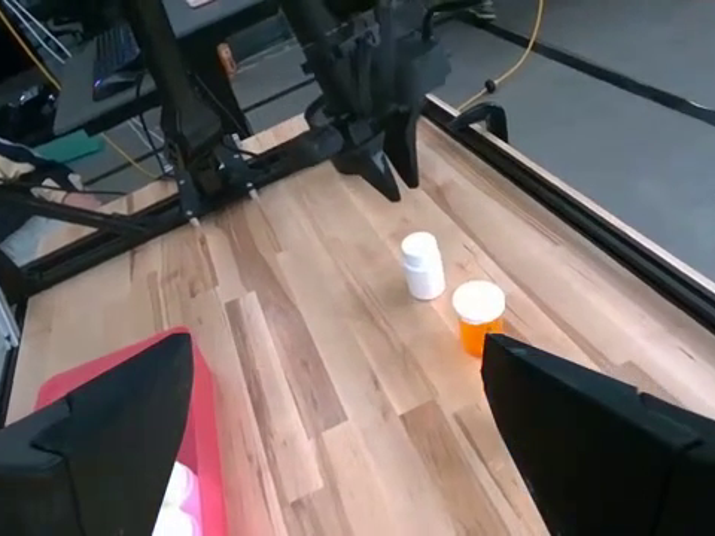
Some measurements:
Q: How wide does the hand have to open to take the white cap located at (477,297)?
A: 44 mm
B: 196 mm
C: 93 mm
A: A: 44 mm
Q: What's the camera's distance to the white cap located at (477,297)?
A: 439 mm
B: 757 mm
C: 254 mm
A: A: 439 mm
